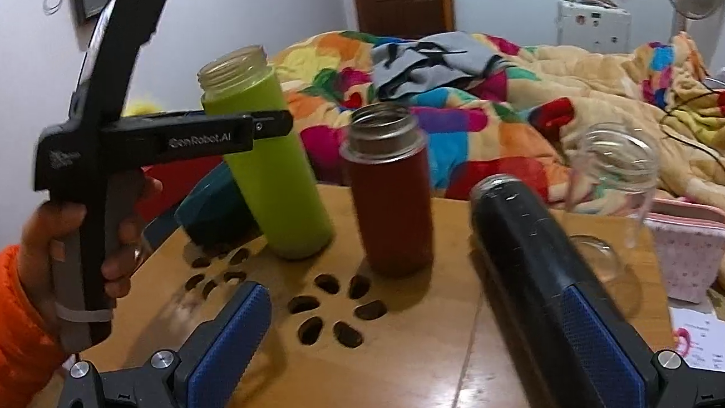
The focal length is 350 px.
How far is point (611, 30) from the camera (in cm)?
135.4
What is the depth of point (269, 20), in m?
1.786
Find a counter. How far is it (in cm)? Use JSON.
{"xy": [393, 404], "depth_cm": 18.6}
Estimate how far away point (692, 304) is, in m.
0.373
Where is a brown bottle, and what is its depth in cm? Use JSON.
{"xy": [389, 193], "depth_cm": 23.1}
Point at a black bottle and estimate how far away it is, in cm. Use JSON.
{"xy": [537, 299], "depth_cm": 18.9}
